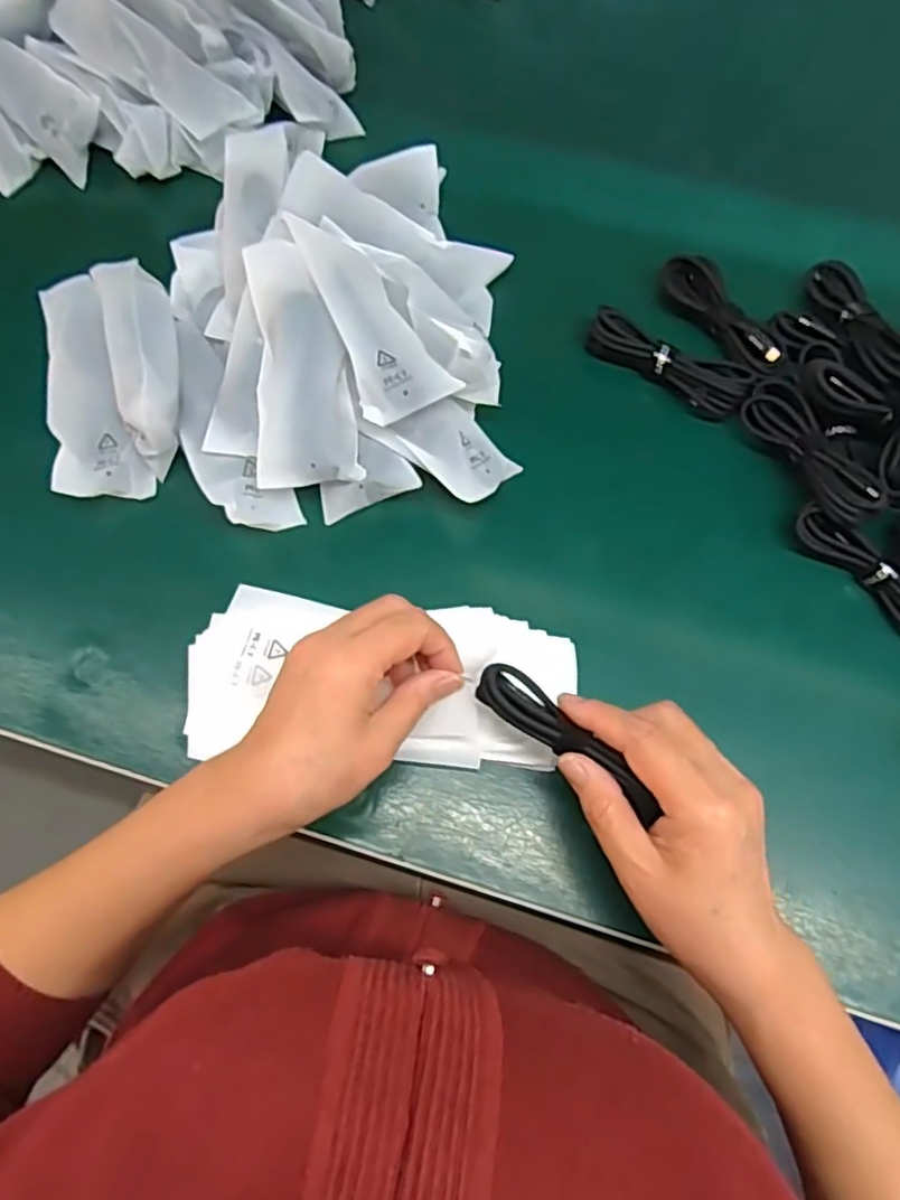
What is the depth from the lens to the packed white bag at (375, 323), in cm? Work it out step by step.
Opposite edges: (283, 214), (427, 407)
Physical span across the line of sight ≈ 14.5 cm
Apparent span = √((427 − 283)² + (407 − 214)²) = 241 px
Focal length ≈ 710 px
Depth = focal length × physical span / apparent span = 710 × 14.5 / 241 = 42.7 cm
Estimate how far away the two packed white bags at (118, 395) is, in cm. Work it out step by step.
Opposite edges: (109, 264), (121, 499)
Physical span across the line of sight ≈ 14.9 cm
Apparent span = √((121 − 109)² + (499 − 264)²) = 235 px
Depth = focal length × physical span / apparent span = 710 × 14.9 / 235 = 45.0 cm
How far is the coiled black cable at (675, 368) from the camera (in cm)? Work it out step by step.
Opposite edges: (587, 331), (743, 402)
Physical span across the line of sight ≈ 11.3 cm
Apparent span = √((743 − 587)² + (402 − 331)²) = 171 px
Depth = focal length × physical span / apparent span = 710 × 11.3 / 171 = 46.9 cm
